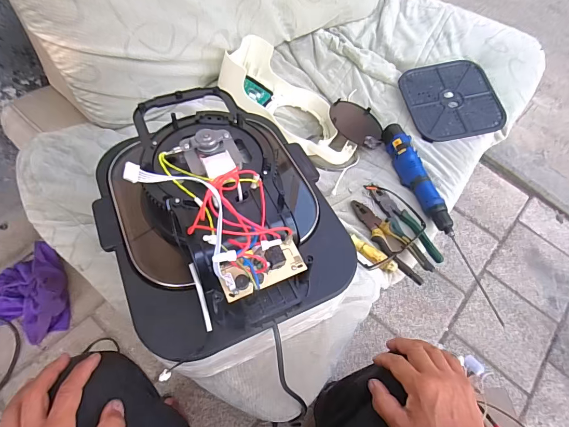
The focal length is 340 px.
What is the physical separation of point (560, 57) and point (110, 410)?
2065 millimetres

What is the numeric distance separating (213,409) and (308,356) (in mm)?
473

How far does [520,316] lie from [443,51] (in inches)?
30.54

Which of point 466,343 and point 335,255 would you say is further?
point 466,343

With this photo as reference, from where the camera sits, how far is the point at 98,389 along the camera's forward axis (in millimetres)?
411

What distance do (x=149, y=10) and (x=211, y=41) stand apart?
0.148 m

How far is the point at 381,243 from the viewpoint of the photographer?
2.121ft

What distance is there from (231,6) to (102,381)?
2.322 ft

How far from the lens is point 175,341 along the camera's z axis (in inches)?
14.14

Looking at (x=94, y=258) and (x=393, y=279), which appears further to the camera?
(x=393, y=279)

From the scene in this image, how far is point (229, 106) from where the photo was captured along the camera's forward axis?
1.584 ft

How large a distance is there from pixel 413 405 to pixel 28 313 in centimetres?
89.5

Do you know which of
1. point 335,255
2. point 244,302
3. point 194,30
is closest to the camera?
point 244,302

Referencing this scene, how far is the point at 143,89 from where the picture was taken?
63.9 cm

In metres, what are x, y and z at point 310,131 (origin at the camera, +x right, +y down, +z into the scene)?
(0.061, -0.194, 0.812)

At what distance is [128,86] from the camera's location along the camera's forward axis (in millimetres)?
621

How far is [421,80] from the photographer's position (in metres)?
0.846

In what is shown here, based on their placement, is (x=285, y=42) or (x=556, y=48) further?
(x=556, y=48)

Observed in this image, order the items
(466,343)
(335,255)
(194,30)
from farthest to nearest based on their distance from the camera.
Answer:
(466,343) > (194,30) > (335,255)

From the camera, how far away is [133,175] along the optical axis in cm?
27.2

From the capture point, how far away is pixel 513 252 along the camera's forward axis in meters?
1.102

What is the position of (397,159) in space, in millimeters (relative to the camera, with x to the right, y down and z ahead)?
(243, -115, 739)

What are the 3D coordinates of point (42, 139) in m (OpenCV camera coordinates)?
(-0.415, -0.126, 0.591)
